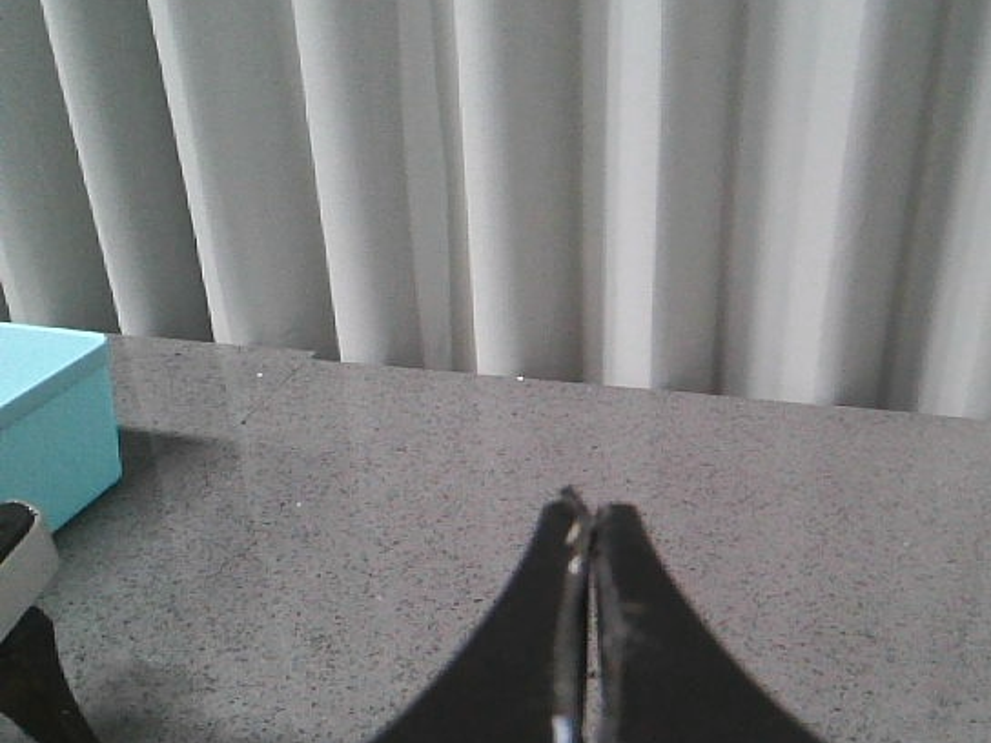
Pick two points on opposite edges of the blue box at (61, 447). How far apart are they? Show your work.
Physical size ≈ 12.4 cm
Edges: (61, 330), (61, 525)
Apparent size = 525 − 330 = 195 px
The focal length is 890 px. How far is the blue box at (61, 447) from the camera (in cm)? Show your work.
Distance from the camera = focal length × physical size / apparent size = 890 × 12.4 / 195 = 56.6 cm
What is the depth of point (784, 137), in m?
0.644
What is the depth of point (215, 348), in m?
0.790
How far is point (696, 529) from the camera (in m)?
0.555
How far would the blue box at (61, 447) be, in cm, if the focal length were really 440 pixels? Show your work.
Distance from the camera = focal length × physical size / apparent size = 440 × 12.4 / 195 = 28.0 cm
